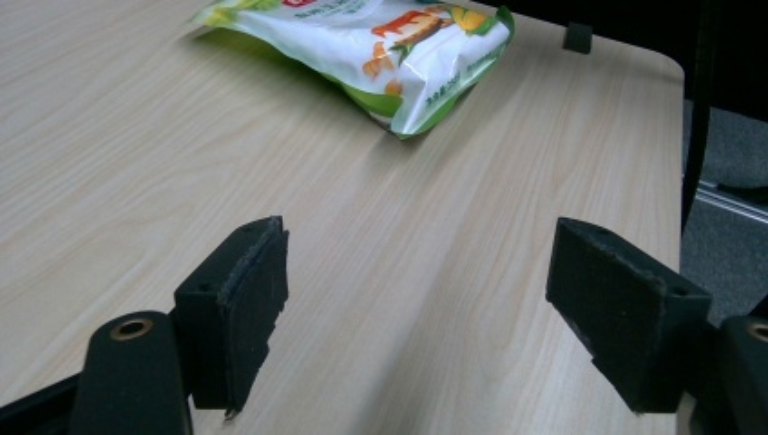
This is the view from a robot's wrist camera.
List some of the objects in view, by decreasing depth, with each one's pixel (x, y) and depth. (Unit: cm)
small black block: [578, 37]; 32.6 cm
white green snack bag: [404, 62]; 21.4 cm

